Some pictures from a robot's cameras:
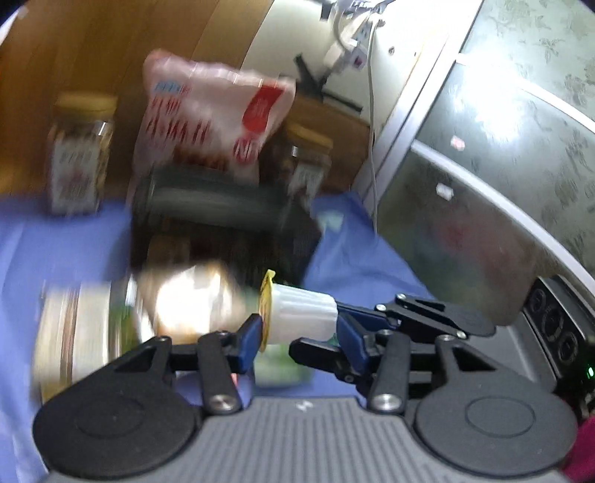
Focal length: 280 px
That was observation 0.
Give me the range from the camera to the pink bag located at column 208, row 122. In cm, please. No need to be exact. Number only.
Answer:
33
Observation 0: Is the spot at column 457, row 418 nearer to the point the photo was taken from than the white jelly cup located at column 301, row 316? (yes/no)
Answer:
yes
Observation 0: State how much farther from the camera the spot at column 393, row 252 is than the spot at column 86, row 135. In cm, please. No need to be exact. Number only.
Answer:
34
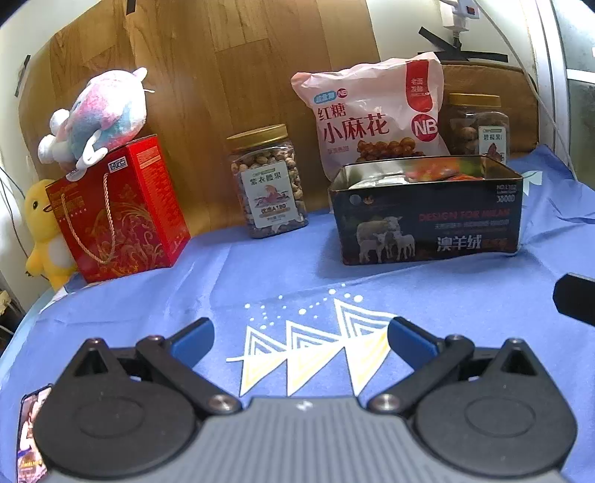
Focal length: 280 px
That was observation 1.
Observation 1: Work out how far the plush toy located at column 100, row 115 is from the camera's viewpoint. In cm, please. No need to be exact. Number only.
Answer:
25
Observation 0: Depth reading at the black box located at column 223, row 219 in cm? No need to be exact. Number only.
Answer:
25
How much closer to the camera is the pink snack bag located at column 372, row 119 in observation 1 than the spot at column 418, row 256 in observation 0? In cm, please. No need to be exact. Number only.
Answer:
26
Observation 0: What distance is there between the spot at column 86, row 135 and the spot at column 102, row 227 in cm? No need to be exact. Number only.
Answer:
12
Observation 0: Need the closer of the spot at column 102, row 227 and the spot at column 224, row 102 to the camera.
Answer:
spot at column 102, row 227
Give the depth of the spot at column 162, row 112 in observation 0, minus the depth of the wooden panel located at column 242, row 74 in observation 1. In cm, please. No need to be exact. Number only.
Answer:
-7
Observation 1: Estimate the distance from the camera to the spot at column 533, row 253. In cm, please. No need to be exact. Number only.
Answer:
22
